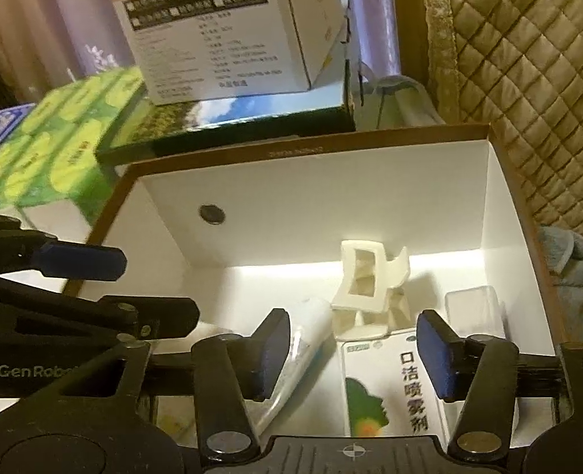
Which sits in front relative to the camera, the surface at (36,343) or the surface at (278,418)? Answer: The surface at (36,343) sits closer.
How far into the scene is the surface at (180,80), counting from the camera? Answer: Roughly 29.4 centimetres from the viewpoint.
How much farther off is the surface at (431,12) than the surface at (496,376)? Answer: Estimated 27.1 centimetres.
